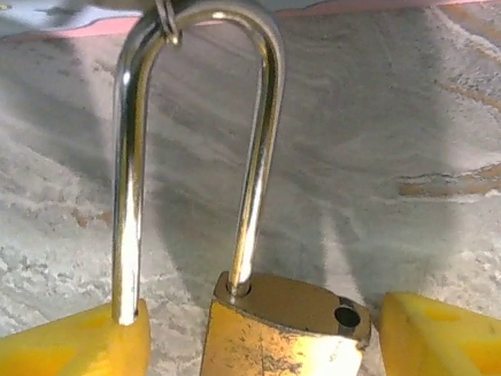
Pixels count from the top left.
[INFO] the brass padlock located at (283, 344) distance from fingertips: 1.1cm
